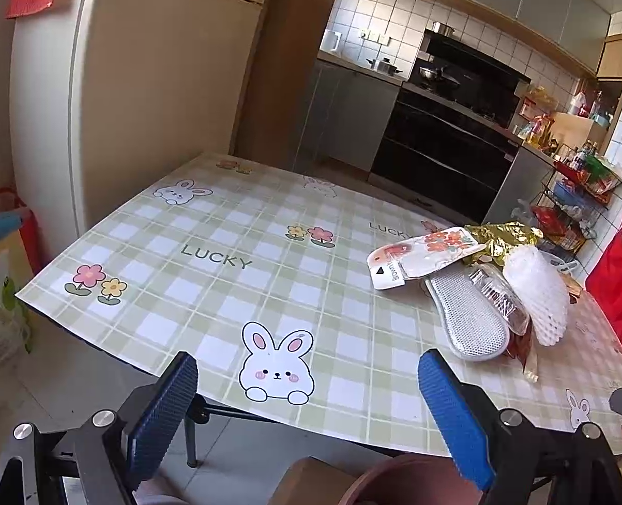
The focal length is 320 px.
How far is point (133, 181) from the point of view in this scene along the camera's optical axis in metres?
0.538

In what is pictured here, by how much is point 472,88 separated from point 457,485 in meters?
2.555

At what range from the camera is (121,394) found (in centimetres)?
62.8

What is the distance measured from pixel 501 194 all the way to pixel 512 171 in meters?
0.183

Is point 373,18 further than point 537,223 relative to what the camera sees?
Yes

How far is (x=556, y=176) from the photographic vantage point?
1447 mm

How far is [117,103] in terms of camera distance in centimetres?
41.9

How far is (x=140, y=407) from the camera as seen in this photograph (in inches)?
2.89

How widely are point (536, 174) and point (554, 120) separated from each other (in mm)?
666

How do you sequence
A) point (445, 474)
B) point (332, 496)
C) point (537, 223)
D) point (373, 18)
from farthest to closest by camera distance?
point (373, 18)
point (537, 223)
point (332, 496)
point (445, 474)

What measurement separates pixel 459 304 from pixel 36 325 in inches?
41.16

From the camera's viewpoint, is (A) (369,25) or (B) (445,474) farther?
(A) (369,25)

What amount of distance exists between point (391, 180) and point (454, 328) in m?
1.996

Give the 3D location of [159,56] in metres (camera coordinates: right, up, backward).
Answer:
(-0.267, 0.355, -0.444)

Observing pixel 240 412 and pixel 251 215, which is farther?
pixel 251 215

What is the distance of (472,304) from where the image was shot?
0.373m

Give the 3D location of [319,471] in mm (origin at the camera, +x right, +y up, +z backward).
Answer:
(19, -435, -527)

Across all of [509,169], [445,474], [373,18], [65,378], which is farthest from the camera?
[373,18]

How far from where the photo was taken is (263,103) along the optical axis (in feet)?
2.659

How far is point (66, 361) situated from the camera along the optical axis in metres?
0.627

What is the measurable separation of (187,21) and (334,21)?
2383 mm

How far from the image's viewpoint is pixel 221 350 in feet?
0.946

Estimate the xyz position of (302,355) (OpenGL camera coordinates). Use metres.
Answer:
(-0.008, -0.104, -0.310)
